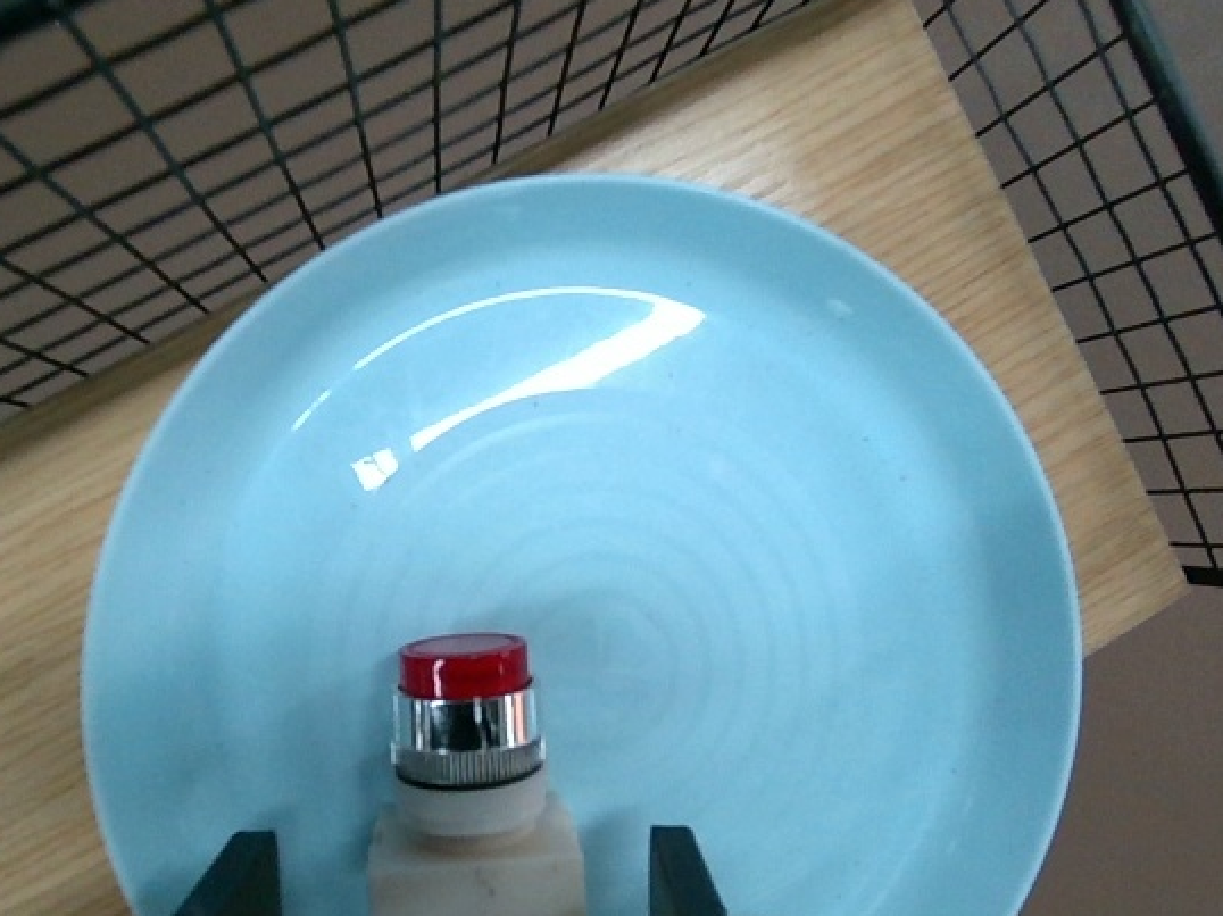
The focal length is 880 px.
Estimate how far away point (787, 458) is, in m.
0.184
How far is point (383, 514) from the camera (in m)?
0.174
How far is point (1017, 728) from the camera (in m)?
0.181
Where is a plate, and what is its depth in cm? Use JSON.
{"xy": [742, 528], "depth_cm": 18.3}
